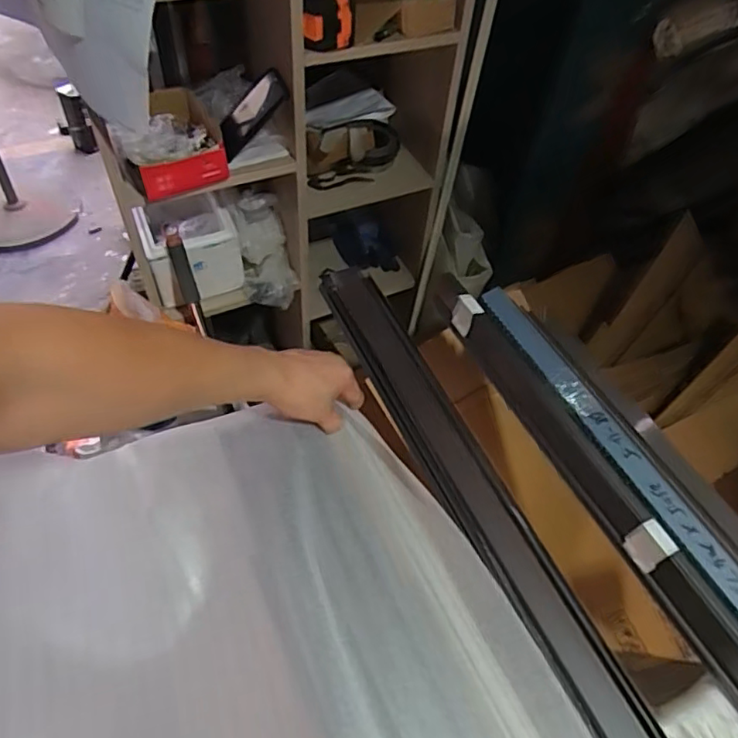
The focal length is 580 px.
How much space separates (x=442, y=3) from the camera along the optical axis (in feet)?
2.934

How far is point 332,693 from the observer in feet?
1.636

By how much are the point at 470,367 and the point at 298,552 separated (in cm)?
55.8

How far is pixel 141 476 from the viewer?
0.675 meters

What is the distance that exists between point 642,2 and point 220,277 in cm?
89.1

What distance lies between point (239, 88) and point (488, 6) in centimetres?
48.1

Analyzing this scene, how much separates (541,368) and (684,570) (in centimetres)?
24.8

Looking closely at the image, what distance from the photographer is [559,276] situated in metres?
1.453

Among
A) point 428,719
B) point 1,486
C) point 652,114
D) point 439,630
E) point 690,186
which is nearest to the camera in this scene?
point 428,719

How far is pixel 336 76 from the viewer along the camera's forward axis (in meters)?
1.097

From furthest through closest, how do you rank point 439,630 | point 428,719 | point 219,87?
1. point 219,87
2. point 439,630
3. point 428,719

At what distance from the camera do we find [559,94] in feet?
3.422

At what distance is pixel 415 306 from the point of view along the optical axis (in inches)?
55.72

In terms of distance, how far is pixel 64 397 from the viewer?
0.379 metres

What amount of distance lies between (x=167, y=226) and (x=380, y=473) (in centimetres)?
72.3

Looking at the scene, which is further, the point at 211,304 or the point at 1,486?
the point at 211,304

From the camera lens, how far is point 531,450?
118.3 centimetres

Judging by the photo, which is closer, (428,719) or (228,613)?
(428,719)

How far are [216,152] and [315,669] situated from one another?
2.381 ft

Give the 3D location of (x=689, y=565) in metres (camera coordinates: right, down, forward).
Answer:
(0.312, 0.188, 0.576)

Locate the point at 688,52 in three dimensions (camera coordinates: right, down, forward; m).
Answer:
(0.872, -0.863, 1.477)

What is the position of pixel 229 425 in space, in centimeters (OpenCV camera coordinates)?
(-15.4, 6.1, 65.1)

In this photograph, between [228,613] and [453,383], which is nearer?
[228,613]
